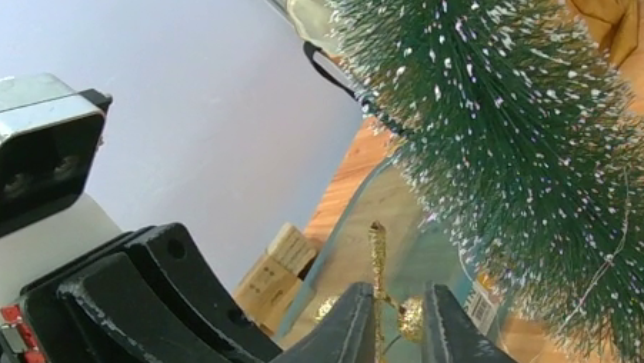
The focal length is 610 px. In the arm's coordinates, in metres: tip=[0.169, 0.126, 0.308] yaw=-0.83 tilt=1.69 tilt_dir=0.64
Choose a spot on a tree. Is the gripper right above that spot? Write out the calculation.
Tree: pixel (543, 172)
Going straight down, the gripper lands: below the picture
Offset right in the picture: about 0.028 m
Offset up in the picture: about 0.085 m
Picture right, in the arm's axes = (cos(yaw), sin(yaw)) = (cos(-0.83), sin(-0.83)) = (0.675, -0.738)
Picture up, in the arm's axes = (-sin(yaw), cos(yaw)) = (0.738, 0.675)
Move = offset right * picture right + offset up * picture up = 0.028 * (0.675, -0.738) + 0.085 * (0.738, 0.675) = (0.082, 0.037) m
New position = tip + move = (0.169, 0.126) + (0.082, 0.037) = (0.251, 0.163) m
Length of the move = sqrt(0.082^2 + 0.037^2) = 0.090 m
Lined up (within 0.02 m)? 0.090 >= 0.02, so no
